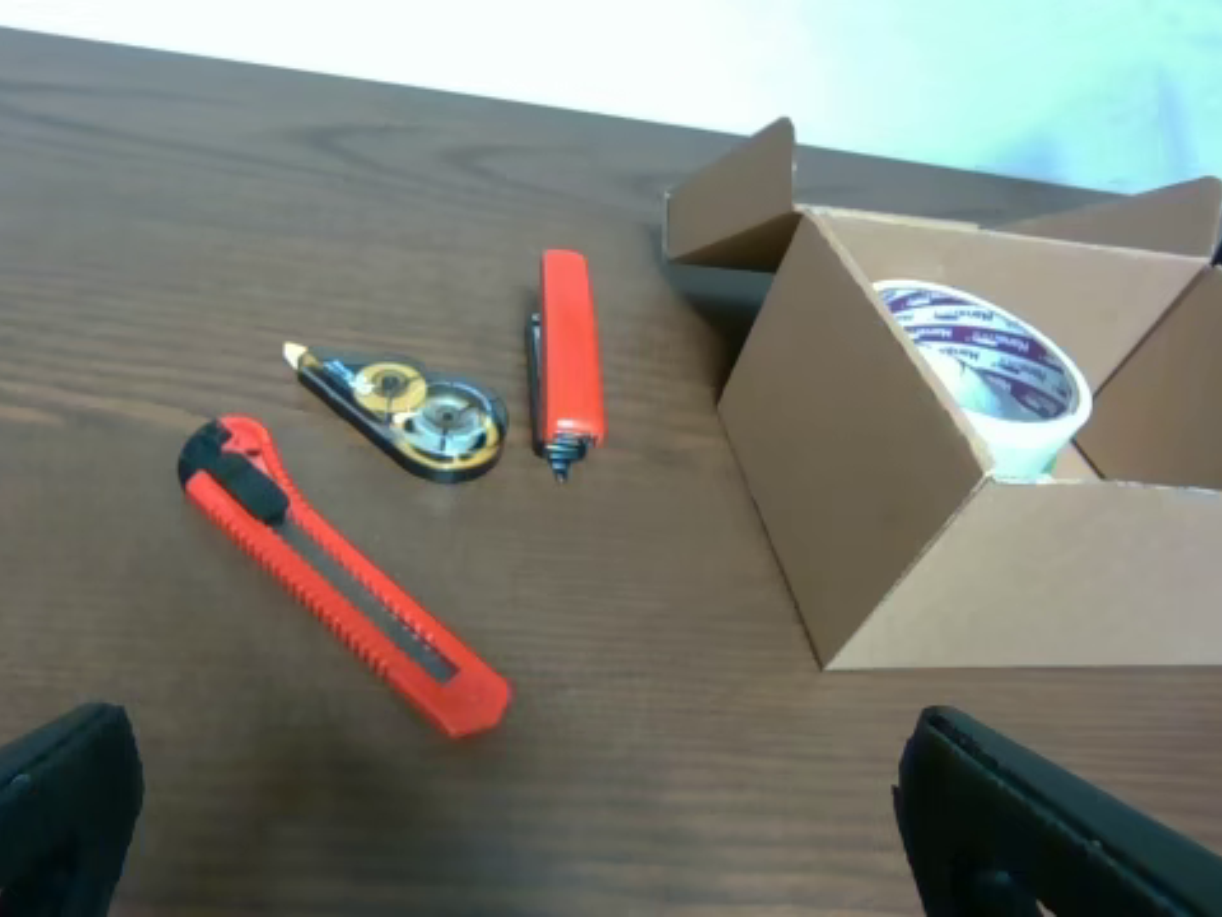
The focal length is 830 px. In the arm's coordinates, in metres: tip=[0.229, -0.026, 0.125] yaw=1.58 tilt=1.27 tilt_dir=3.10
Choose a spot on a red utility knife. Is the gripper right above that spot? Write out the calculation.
Red utility knife: pixel (232, 475)
Where the gripper would land: below the image
Offset right in the image ~ -0.074 m
Offset up in the image ~ 0.150 m
Image right, in the arm's axes = (cos(yaw), sin(yaw)) = (cos(1.58), sin(1.58)) = (-0.009, 1.000)
Image up, in the arm's axes = (-sin(yaw), cos(yaw)) = (-1.000, -0.009)
Move = offset right * image right + offset up * image up = -0.074 * (-0.009, 1.000) + 0.150 * (-1.000, -0.009) = (-0.149, -0.075) m
New position = tip + move = (0.229, -0.026) + (-0.149, -0.075) = (0.080, -0.101) m
Distance to move = sqrt((-0.149)**2 + (-0.075)**2) = 0.167 m
Lined up (within 0.02 m)? 0.167 >= 0.02, so no
